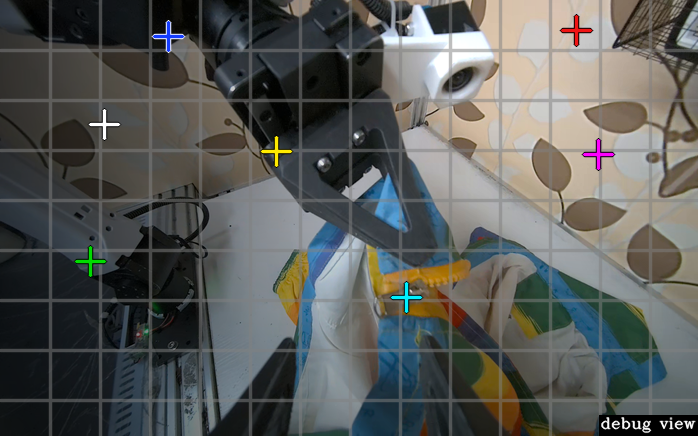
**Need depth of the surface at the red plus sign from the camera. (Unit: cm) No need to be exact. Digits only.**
43

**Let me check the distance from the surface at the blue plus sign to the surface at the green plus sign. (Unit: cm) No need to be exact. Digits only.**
30

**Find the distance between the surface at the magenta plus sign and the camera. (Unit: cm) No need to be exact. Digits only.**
46

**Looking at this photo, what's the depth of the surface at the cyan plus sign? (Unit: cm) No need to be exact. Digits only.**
12

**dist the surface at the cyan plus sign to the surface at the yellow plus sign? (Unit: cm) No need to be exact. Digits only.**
10

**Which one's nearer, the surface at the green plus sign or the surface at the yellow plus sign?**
surface at the yellow plus sign

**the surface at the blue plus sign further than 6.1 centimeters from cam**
yes

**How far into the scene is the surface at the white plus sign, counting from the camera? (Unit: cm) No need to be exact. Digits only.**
49

